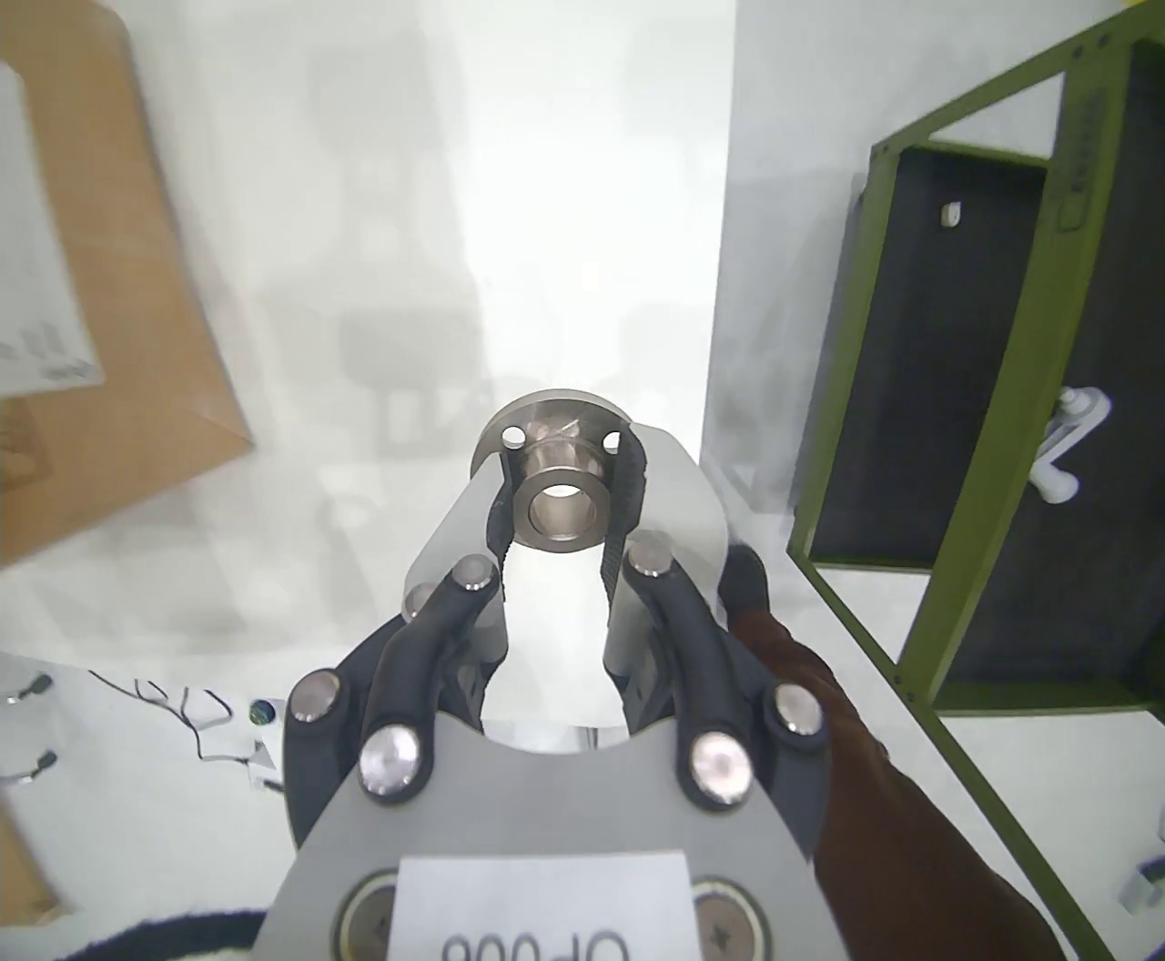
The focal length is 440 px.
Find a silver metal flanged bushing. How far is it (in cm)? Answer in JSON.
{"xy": [560, 439], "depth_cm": 13.6}
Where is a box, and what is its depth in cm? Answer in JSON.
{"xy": [78, 451], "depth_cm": 17.2}
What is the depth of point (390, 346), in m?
0.230
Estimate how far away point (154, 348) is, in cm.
20.6
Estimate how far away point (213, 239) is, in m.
0.215
